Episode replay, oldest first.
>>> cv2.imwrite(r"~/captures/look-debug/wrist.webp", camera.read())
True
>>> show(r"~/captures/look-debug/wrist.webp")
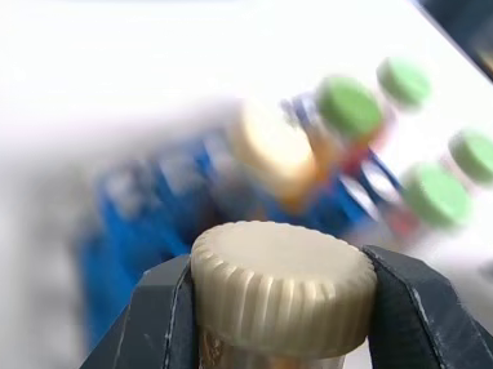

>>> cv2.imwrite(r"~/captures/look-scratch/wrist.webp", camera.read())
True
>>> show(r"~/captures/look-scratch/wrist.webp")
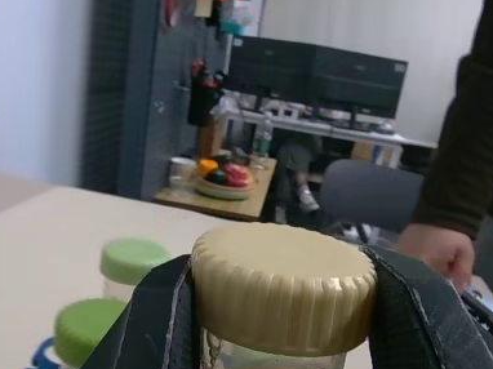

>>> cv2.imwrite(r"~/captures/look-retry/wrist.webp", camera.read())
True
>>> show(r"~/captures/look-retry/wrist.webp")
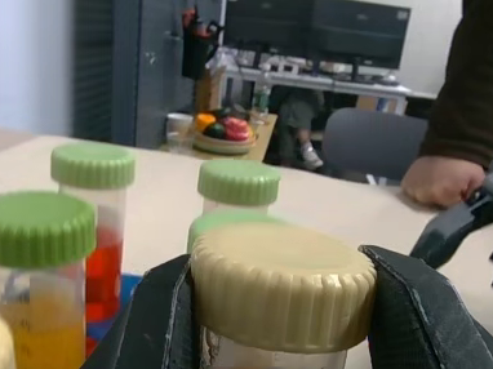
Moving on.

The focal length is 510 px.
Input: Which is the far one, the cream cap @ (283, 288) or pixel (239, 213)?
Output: pixel (239, 213)
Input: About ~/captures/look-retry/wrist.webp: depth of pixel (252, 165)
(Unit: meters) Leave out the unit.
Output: 0.232
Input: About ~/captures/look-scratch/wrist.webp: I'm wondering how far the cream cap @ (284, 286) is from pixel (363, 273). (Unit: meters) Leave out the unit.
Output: 0.015
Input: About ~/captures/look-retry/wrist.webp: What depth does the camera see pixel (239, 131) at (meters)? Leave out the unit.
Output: 1.352
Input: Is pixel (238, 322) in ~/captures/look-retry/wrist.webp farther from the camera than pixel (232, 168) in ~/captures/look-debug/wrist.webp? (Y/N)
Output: N
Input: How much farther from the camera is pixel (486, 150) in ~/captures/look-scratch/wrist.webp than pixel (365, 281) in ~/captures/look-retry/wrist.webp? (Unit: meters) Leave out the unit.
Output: 0.563
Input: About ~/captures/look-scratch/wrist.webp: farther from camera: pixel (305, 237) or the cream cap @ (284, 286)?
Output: pixel (305, 237)
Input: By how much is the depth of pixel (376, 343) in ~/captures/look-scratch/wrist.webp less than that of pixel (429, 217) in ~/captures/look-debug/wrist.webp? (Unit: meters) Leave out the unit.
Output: 0.160
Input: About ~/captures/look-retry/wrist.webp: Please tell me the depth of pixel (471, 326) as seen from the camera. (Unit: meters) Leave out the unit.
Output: 0.067
